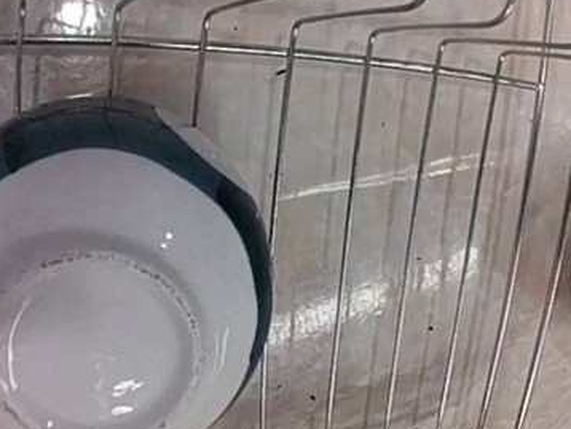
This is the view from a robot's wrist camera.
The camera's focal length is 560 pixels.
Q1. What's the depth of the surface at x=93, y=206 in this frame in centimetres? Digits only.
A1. 12.4

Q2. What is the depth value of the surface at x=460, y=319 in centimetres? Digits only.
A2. 27.8

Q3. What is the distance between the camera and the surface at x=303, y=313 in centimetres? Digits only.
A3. 24.8

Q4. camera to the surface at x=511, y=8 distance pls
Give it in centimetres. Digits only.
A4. 24.2

